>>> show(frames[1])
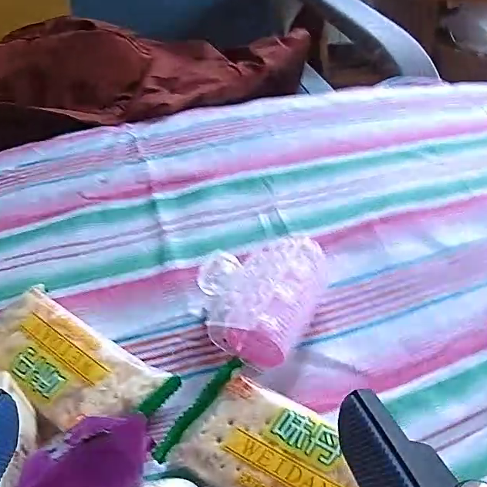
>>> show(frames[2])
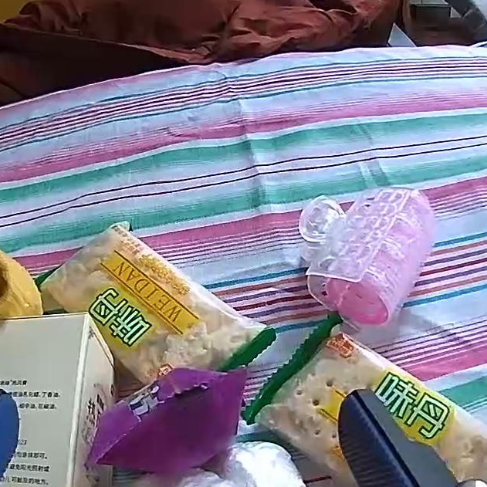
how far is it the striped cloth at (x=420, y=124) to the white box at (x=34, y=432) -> Around 300 mm.
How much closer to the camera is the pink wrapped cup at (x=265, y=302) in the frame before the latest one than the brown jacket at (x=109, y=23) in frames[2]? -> 210 mm.
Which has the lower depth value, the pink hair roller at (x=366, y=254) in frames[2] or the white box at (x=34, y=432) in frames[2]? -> The white box.
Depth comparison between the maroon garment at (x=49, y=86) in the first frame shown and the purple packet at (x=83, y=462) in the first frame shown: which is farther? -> The maroon garment.
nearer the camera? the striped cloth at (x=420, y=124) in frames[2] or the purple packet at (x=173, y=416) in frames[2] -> The purple packet.
